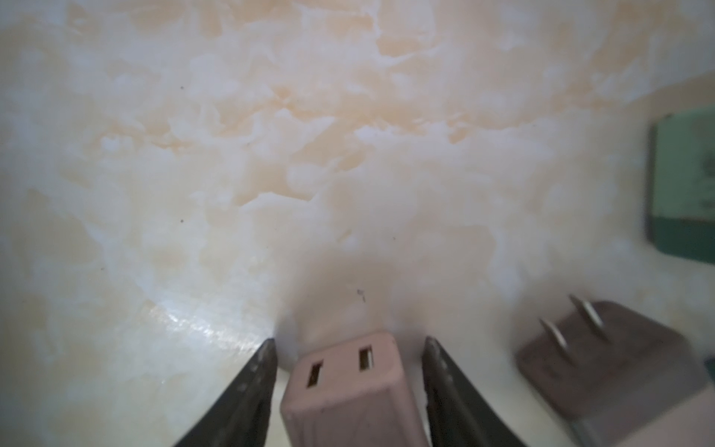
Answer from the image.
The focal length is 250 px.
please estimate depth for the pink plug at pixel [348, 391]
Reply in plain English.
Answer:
Maybe 6.8 centimetres.
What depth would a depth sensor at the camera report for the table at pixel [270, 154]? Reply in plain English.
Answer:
The camera is 8.8 centimetres from the table at pixel [270, 154].
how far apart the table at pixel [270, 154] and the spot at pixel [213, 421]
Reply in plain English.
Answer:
Around 7.3 centimetres, point to point.
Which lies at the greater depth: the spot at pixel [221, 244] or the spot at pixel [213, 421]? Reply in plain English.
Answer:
the spot at pixel [221, 244]
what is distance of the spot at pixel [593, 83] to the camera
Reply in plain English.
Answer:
It's roughly 8.4 centimetres from the lens.
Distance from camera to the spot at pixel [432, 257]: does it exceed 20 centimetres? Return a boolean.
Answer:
false
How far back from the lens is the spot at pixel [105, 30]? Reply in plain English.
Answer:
Depth: 8.6 centimetres.
